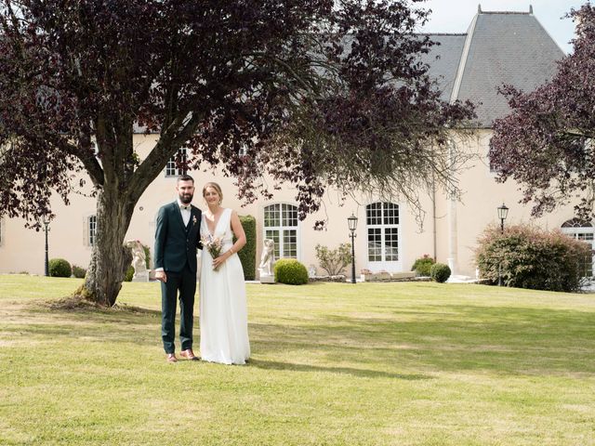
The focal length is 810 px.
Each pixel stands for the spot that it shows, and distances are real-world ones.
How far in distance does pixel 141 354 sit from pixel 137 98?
13.1 ft

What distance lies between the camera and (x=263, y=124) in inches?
452

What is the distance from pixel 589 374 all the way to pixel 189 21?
19.7 feet

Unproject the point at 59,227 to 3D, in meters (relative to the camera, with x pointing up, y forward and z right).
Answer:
(-0.14, 27.97, -8.24)

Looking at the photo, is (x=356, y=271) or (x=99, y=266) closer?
(x=99, y=266)

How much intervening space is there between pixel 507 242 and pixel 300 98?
14.1 m

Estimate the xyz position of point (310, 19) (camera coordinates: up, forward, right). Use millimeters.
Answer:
(2775, 11055, 171)

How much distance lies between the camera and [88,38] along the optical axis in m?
9.66

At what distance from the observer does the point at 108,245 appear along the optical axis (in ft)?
39.8

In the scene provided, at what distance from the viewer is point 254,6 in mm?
9461

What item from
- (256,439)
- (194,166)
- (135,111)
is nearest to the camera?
(256,439)

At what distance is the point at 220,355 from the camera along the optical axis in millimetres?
7516

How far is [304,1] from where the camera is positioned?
1043 cm

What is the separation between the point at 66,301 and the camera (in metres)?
12.2

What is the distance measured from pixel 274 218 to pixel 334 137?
59.3 feet

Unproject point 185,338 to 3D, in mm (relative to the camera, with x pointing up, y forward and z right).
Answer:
(-1097, 7668, -1062)

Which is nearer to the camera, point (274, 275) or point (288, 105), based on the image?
point (288, 105)

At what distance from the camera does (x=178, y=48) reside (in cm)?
1037

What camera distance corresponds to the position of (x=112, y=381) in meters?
6.62

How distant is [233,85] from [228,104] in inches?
12.2

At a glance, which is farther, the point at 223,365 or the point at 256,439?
the point at 223,365

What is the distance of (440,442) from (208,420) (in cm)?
155

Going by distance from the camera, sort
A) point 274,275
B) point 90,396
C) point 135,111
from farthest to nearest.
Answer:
point 274,275 → point 135,111 → point 90,396
